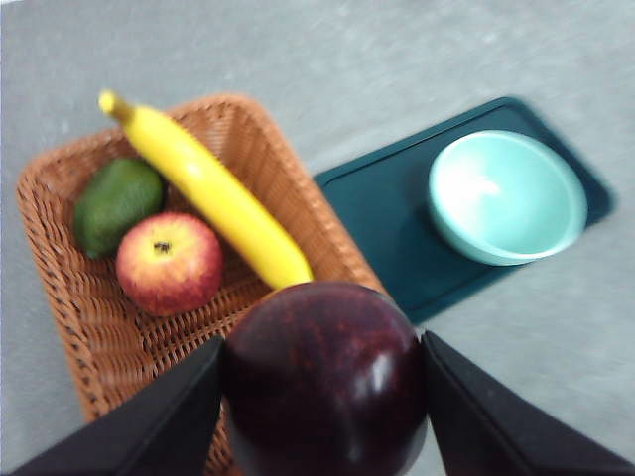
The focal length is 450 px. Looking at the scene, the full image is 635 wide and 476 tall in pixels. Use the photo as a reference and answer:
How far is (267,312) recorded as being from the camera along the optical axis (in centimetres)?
11.3

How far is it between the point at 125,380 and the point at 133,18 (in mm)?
410

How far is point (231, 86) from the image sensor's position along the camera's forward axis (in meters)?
0.472

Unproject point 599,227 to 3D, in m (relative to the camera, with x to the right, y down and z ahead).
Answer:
(0.261, -0.011, 0.432)

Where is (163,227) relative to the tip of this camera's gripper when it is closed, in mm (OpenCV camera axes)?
(-111, -37, 183)

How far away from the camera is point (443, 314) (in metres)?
0.377

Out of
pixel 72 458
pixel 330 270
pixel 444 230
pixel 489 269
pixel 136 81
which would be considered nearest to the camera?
pixel 72 458

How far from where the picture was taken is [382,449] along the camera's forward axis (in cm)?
9.8

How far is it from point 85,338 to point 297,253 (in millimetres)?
150

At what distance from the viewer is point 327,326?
0.106 metres

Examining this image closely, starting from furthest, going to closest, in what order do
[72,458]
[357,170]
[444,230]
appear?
[357,170] → [444,230] → [72,458]

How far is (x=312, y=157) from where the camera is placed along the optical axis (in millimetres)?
438

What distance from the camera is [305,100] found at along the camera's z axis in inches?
18.56

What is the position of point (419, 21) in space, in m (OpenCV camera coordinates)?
(0.113, -0.262, 0.544)

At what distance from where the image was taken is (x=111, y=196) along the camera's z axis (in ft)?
1.075

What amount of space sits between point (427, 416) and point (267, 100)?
1.347 ft

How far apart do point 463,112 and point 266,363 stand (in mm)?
444

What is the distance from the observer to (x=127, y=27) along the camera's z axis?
50.0 cm

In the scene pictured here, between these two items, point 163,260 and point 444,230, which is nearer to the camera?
point 163,260

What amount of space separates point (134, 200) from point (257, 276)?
0.356 feet

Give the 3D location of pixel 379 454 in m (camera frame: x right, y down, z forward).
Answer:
(0.012, 0.047, 0.098)

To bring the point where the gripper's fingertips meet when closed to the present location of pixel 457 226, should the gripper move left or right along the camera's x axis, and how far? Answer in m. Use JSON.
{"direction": "right", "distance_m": 0.102}

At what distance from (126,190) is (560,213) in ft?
1.134

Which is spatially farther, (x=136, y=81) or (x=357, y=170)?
(x=136, y=81)

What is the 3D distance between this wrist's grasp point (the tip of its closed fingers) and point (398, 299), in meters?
0.261

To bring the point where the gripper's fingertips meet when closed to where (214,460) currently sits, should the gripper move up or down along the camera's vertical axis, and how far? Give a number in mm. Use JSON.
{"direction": "down", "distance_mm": 118}
